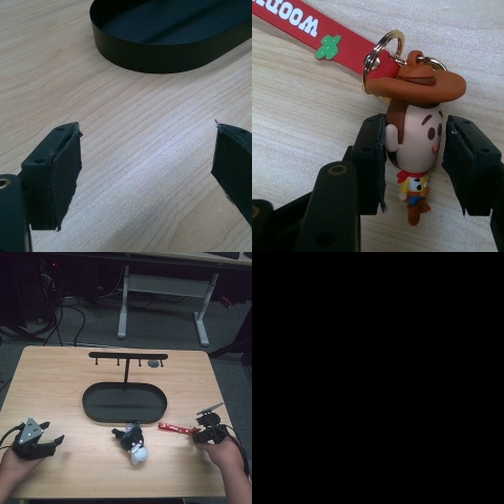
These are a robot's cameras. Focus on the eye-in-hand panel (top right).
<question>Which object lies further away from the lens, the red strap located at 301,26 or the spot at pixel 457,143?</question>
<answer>the red strap located at 301,26</answer>
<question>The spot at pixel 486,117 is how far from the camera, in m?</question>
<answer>roughly 0.114 m</answer>
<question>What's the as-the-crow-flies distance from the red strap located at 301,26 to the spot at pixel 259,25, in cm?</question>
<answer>roughly 2.5 cm</answer>
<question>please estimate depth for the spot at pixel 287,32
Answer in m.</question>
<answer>roughly 0.113 m</answer>
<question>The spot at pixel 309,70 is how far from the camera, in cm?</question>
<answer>roughly 11.9 cm</answer>
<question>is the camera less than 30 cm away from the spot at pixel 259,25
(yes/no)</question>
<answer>yes</answer>
